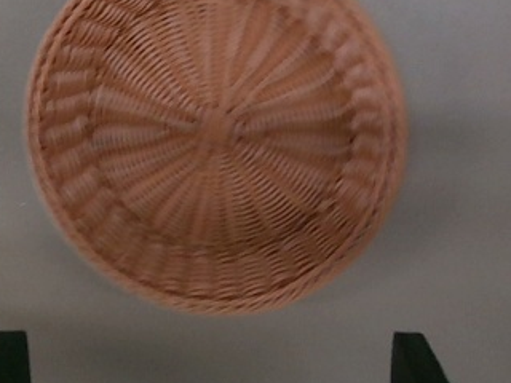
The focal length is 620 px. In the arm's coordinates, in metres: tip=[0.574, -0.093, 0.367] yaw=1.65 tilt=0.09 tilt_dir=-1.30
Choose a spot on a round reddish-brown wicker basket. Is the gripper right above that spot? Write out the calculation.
Round reddish-brown wicker basket: pixel (216, 112)
Where the gripper would land: (281, 129)
Gap right in the picture ≈ -0.053 m
Gap up in the picture ≈ 0.014 m
Picture right, in the arm's axes = (cos(yaw), sin(yaw)) = (cos(1.65), sin(1.65)) = (-0.079, 0.997)
Picture up, in the arm's axes = (-sin(yaw), cos(yaw)) = (-0.997, -0.079)
Move = gap right × picture right + gap up × picture up = -0.053 × (-0.079, 0.997) + 0.014 × (-0.997, -0.079) = (-0.010, -0.054) m
Target = tip + move = (0.574, -0.093) + (-0.010, -0.054) = (0.564, -0.147) m
Distance to move = √((-0.010)² + (-0.054)²) = 0.055 m
Lined up (within 0.02 m)? 0.055 ≥ 0.02, so no
